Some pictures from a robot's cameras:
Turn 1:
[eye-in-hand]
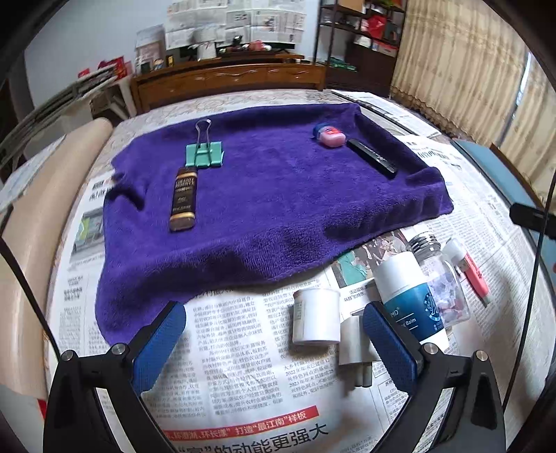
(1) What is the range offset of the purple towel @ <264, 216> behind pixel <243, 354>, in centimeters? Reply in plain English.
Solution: 5.9 cm.
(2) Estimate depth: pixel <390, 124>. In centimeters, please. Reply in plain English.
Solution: Approximately 35.9 cm.
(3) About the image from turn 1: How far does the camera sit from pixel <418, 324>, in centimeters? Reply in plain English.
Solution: The camera is 10.3 cm from pixel <418, 324>.
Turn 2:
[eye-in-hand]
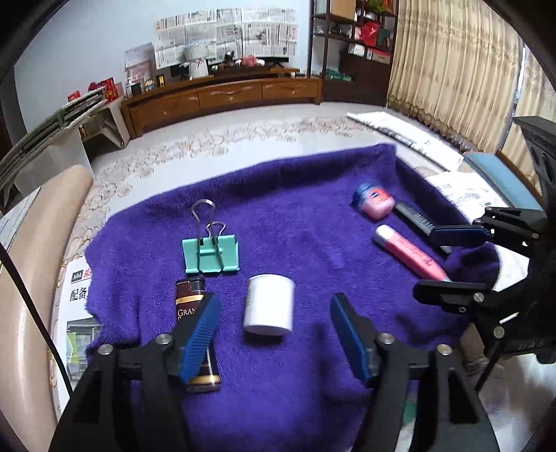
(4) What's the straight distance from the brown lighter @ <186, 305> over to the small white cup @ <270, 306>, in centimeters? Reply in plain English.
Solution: Roughly 5.9 cm.
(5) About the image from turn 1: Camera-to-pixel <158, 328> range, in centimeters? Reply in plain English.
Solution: Approximately 8.1 cm.
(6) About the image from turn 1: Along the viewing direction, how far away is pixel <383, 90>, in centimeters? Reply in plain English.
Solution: Roughly 194.8 cm from the viewpoint.
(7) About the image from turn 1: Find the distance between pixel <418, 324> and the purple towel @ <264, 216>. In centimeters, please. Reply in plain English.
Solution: Somewhere around 14.4 cm.
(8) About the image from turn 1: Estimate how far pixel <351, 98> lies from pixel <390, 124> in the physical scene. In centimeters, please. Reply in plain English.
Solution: It comes to 13.6 cm.
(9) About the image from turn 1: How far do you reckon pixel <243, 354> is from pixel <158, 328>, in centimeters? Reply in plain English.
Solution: They're about 6.0 cm apart.
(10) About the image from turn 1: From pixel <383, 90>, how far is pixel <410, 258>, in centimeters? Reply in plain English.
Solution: My estimate is 296.4 cm.
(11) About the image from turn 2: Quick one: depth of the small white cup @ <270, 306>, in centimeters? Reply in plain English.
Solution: About 11.6 cm.
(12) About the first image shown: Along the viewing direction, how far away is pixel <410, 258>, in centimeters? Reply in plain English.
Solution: Maybe 12.6 cm.
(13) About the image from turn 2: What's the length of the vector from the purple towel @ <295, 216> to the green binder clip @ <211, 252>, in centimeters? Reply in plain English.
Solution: ~8.5 cm
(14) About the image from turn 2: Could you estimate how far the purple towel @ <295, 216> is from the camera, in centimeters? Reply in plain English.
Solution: Approximately 19.7 cm.
